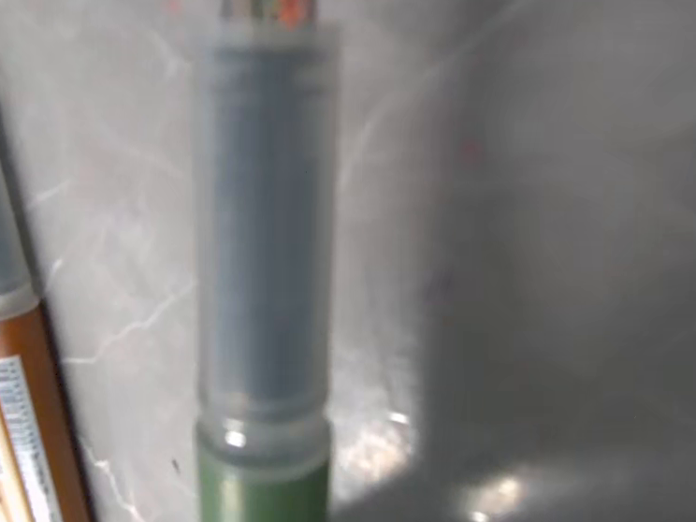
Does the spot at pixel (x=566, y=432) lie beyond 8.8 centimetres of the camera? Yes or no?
No
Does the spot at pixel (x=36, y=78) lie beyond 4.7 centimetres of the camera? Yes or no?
Yes
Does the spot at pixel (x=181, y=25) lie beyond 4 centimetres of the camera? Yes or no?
Yes
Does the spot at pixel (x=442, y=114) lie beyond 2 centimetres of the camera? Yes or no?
Yes
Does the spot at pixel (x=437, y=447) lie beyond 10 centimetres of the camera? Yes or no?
No
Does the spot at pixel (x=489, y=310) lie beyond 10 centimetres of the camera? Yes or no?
No
